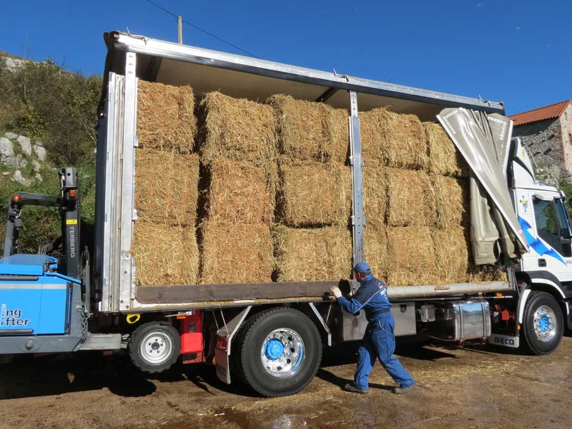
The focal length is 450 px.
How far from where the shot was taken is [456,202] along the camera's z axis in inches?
272

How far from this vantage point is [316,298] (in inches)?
224

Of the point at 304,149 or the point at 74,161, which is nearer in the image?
the point at 304,149

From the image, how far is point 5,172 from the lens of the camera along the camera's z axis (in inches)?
542

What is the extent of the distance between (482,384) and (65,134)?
16.8 meters

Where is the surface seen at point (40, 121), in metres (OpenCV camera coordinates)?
(-9.56, -3.64, 17.65)

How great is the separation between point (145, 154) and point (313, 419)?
11.0 feet

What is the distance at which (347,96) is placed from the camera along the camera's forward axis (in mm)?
6540

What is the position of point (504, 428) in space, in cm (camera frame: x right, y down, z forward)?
(222, 217, 456)

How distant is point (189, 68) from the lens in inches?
224

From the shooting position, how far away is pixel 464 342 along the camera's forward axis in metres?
8.15

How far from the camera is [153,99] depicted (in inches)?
198

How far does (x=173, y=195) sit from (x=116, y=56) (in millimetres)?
1623

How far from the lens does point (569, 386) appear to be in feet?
19.8

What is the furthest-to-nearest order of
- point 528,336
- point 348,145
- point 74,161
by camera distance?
point 74,161, point 528,336, point 348,145

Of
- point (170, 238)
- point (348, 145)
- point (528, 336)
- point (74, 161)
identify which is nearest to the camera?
point (170, 238)

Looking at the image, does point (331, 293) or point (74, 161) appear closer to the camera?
point (331, 293)

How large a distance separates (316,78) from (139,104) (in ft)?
7.66

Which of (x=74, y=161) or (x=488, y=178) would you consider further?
(x=74, y=161)

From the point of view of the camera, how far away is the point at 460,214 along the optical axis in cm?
694

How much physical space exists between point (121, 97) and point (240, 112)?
4.50ft

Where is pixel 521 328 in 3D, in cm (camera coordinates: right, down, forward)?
(403, 194, 769)

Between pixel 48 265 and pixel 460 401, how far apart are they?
517 cm
